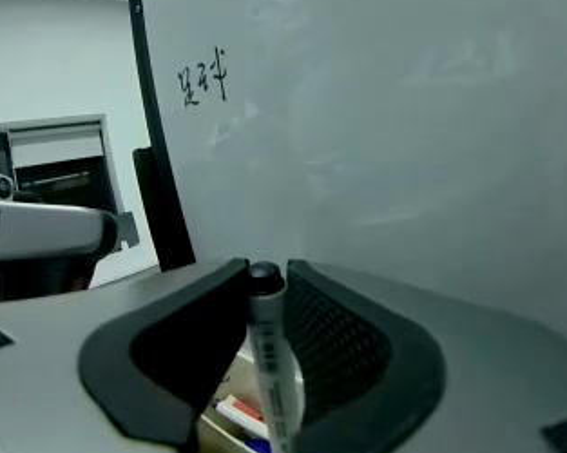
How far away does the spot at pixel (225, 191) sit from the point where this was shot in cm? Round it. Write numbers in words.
sixteen centimetres

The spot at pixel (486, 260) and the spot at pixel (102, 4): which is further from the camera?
the spot at pixel (102, 4)

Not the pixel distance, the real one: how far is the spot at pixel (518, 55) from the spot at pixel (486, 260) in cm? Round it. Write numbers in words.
seven centimetres

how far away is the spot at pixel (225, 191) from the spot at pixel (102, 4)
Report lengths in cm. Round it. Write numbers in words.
two hundred eighty centimetres

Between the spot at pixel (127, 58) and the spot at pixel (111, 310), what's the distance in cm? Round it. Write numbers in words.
two hundred sixty-two centimetres

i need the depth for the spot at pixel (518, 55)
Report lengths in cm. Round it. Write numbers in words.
six centimetres

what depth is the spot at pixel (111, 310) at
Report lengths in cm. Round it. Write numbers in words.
seven centimetres

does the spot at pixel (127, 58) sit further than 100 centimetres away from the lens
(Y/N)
Y

